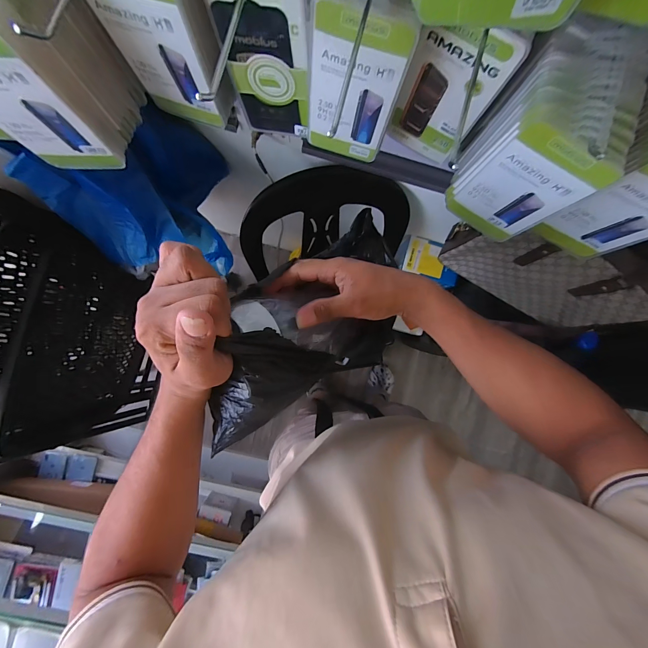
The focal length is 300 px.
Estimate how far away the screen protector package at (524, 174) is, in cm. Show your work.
Endpoints: (482, 234), (624, 156)
True span ≈ 17.2 cm
Apparent span = √((624 - 482)² + (234 - 156)²) = 162 px
Distance = focal length × true span / apparent span = 300 × 17.2 / 162 = 31.9 cm
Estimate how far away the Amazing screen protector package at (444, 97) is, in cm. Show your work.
Endpoints: (519, 32), (436, 166)
True span ≈ 16.7 cm
Apparent span = √((519 - 436)² + (166 - 32)²) = 158 px
Distance = focal length × true span / apparent span = 300 × 16.7 / 158 = 31.7 cm
